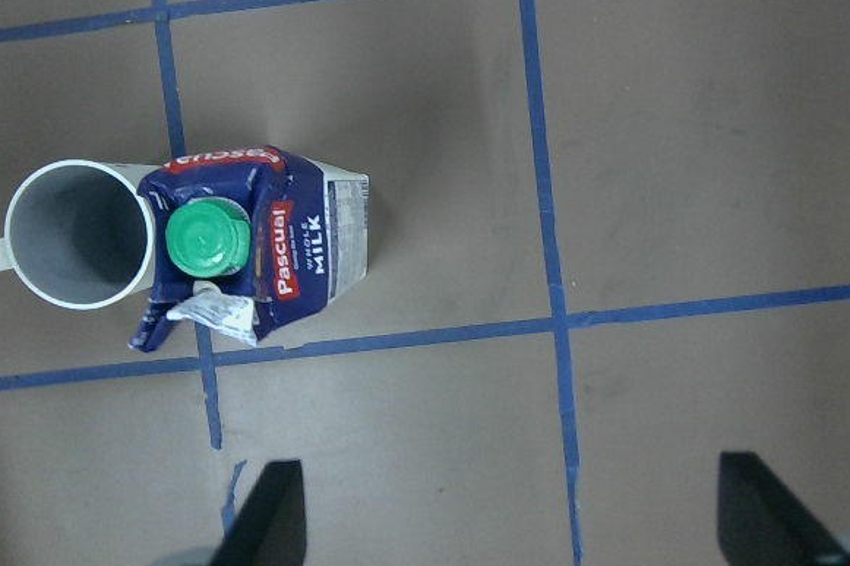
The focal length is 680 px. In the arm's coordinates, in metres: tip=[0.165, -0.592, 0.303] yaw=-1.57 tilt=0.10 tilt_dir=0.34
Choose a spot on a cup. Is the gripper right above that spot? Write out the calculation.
Cup: at (78, 243)
Going straight down, the gripper lands at: (491, 303)
Gap right in the picture: about -0.259 m
Gap up in the picture: about 0.047 m
Picture right, in the arm's axes = (cos(yaw), sin(yaw)) = (cos(-1.57), sin(-1.57)) = (0.001, -1.000)
Picture up, in the arm's axes = (-sin(yaw), cos(yaw)) = (1.000, 0.001)
Move = gap right * picture right + gap up * picture up = -0.259 * (0.001, -1.000) + 0.047 * (1.000, 0.001) = (0.047, 0.259) m
New position = tip + move = (0.165, -0.592) + (0.047, 0.259) = (0.212, -0.333) m
Distance to move = sqrt(0.047^2 + 0.259^2) = 0.263 m
Lined up (within 0.02 m)? 0.263 >= 0.02, so no
